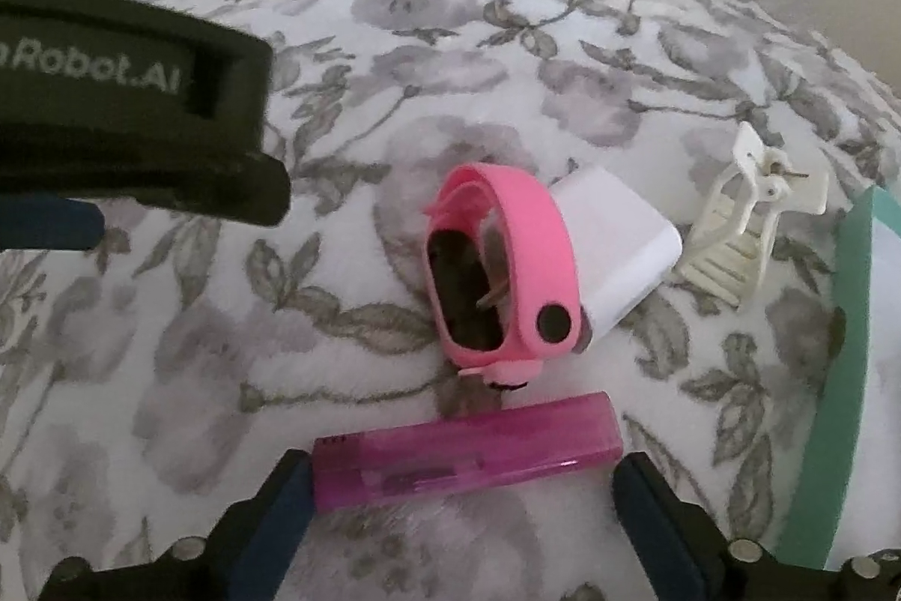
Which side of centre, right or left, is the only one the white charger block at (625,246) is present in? Right
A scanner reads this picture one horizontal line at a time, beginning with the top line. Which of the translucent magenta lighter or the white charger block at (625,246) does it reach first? The white charger block
